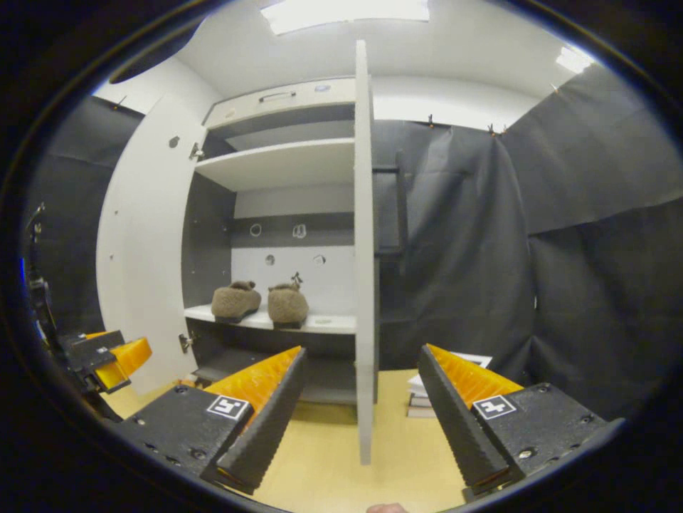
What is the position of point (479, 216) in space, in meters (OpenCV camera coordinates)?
(0.614, -0.207, 0.876)

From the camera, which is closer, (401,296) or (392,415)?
(392,415)

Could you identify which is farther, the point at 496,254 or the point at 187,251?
the point at 496,254

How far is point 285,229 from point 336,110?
45.6 centimetres

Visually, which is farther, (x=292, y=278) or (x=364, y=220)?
(x=292, y=278)

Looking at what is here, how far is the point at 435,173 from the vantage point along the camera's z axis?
0.906 m

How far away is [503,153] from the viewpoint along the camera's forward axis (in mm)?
847

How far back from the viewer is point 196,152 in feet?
1.609

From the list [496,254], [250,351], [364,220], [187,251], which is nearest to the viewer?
[364,220]

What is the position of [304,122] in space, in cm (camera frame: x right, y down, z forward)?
(-12.0, -44.8, 56.2)

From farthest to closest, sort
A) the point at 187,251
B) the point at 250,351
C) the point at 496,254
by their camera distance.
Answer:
the point at 496,254
the point at 250,351
the point at 187,251

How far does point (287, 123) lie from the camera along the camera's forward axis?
1.832ft

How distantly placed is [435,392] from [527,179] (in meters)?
1.144

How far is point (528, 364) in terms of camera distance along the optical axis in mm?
740

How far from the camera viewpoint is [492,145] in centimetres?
87.2

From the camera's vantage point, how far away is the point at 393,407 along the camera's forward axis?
0.641 metres

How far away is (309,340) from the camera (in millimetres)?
675

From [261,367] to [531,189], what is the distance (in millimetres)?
1164

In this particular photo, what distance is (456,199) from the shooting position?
0.892m

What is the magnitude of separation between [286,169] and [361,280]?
0.552m

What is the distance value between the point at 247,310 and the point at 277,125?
0.589 meters

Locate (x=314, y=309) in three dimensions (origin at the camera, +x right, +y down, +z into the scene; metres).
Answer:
(-0.091, 0.195, 0.721)

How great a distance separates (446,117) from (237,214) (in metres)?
1.250
